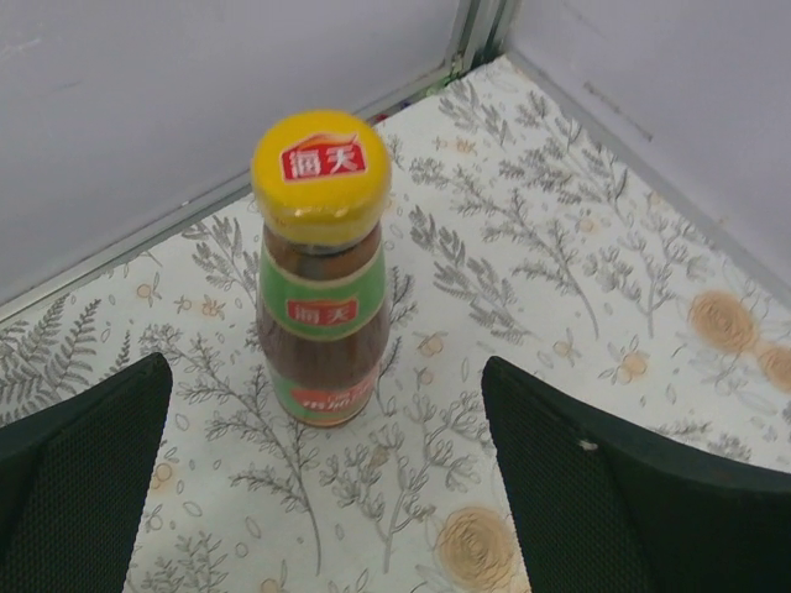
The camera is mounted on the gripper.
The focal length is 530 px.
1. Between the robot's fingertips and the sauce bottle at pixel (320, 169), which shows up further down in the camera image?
the robot's fingertips
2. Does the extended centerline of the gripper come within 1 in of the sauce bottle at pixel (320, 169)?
no
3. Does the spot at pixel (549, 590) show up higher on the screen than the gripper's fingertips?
no
